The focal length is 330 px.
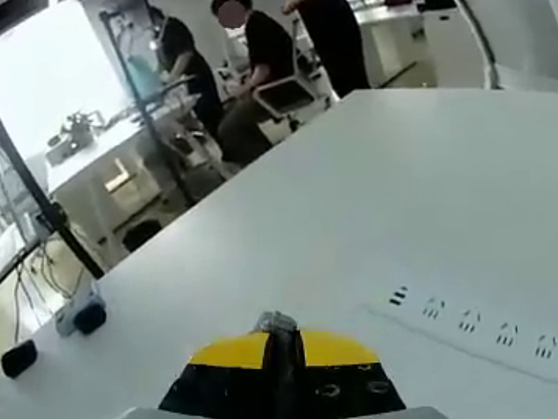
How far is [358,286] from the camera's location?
0.36 metres

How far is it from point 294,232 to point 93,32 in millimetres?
4275

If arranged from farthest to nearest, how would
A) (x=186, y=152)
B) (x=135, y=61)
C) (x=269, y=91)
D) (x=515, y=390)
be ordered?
(x=186, y=152)
(x=269, y=91)
(x=135, y=61)
(x=515, y=390)

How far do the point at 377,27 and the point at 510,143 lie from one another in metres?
3.02

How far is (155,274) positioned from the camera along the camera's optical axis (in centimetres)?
53.4

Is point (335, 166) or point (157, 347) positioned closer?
point (157, 347)

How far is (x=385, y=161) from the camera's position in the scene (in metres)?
0.56

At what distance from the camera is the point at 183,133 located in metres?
2.16

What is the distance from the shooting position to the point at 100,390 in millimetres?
350

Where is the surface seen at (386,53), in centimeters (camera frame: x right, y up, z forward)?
(114.0, 160.6, 306.2)

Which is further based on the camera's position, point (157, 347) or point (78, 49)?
point (78, 49)

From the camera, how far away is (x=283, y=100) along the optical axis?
6.479 ft

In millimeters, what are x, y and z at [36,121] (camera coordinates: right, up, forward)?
(-2871, 982, 3050)

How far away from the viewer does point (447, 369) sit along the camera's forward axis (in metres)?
0.24

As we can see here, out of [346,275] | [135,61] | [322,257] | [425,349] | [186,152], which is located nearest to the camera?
[425,349]

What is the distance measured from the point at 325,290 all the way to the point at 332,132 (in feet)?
1.52

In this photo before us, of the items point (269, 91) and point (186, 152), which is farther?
point (186, 152)

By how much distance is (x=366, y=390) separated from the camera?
0.240 feet

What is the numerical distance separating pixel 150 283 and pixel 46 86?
3.93 m

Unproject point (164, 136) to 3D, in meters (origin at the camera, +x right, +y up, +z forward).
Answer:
(-0.757, 0.475, 2.070)

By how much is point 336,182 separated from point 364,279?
0.23 meters

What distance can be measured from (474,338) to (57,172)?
2.61m

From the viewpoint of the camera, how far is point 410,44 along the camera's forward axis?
127.65 inches
